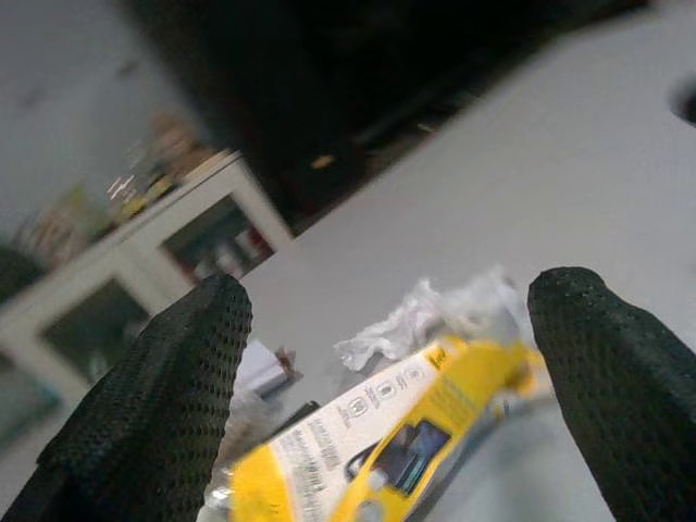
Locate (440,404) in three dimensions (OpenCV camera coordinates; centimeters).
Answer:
(4.9, 8.0, 24.7)

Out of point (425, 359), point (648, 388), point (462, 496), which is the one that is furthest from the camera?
point (425, 359)

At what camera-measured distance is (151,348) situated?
0.229 feet

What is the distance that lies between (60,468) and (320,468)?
258 mm

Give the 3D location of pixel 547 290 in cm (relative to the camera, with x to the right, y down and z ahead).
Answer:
(4.1, 0.6, 9.2)

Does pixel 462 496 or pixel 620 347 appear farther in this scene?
pixel 462 496

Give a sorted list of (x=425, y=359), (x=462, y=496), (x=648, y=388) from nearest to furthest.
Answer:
(x=648, y=388)
(x=462, y=496)
(x=425, y=359)

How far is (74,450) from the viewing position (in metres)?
0.055

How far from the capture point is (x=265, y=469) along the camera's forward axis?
0.986 feet

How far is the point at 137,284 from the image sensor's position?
1.138 metres

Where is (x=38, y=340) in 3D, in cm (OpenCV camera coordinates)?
(-76.8, 19.5, 107.1)

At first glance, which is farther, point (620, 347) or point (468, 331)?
point (468, 331)

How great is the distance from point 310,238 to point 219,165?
1.658ft

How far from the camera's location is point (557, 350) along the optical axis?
0.089 meters

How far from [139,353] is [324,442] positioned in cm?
25.7

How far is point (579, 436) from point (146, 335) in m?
0.080

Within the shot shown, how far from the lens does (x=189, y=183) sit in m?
1.156

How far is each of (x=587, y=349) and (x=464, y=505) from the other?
20.7 centimetres

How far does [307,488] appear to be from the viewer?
0.278 meters

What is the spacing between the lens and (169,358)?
6.7 centimetres

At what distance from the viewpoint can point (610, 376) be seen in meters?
0.071

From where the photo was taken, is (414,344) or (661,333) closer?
(661,333)

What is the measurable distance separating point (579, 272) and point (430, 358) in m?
0.249
